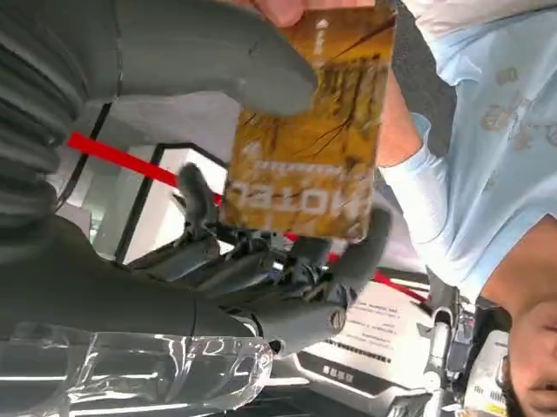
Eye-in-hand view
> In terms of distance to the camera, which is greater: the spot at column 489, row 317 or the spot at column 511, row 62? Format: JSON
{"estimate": "spot at column 489, row 317"}
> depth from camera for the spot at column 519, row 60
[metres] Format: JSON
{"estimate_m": 0.56}
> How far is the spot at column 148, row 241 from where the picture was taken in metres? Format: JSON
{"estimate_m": 3.20}
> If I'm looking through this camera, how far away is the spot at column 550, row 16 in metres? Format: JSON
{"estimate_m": 0.55}
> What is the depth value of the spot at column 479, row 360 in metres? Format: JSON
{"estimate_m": 1.39}
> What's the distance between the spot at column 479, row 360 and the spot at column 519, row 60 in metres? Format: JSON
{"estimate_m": 1.24}
